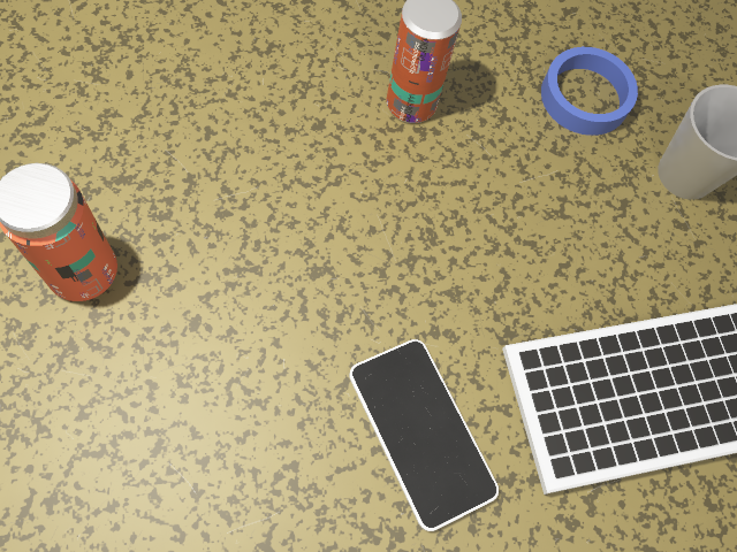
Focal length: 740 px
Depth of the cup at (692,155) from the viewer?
Seen from the camera, the cup at (692,155) lies at a depth of 694 mm.

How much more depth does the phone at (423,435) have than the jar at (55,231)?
The difference in camera distance, the phone at (423,435) minus the jar at (55,231), is 87 mm.

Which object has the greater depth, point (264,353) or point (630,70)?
Depth comparison of point (264,353) and point (630,70): the farther is point (630,70).

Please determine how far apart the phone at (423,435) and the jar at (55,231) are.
The direct distance between the phone at (423,435) and the jar at (55,231) works out to 333 mm.

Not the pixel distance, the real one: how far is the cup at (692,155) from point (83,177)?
The Euclidean distance from the cup at (692,155) to point (83,177) measures 573 mm.

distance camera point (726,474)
From where the picture was taken, point (726,474) is about 649 mm away.

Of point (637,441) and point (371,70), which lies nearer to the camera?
When point (637,441) and point (371,70) are compared by distance to the camera, the closer is point (637,441).

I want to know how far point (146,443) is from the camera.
Seen from the camera, point (146,443) lies at a depth of 617 mm.

